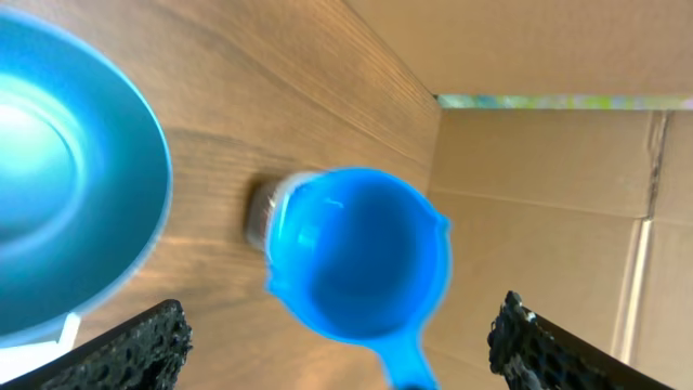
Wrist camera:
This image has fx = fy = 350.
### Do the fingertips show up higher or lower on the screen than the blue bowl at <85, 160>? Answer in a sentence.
In the photo, the fingertips appear lower than the blue bowl at <85, 160>.

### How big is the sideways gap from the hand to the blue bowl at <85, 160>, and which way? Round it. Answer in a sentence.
The lateral move that lines the hand up with the blue bowl at <85, 160> is 8 in to the left.

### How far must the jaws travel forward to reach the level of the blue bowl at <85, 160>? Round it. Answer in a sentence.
Measured along the approach axis, the fingertips are short of the blue bowl at <85, 160> by 7 in.

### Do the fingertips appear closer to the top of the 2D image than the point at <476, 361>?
Yes.

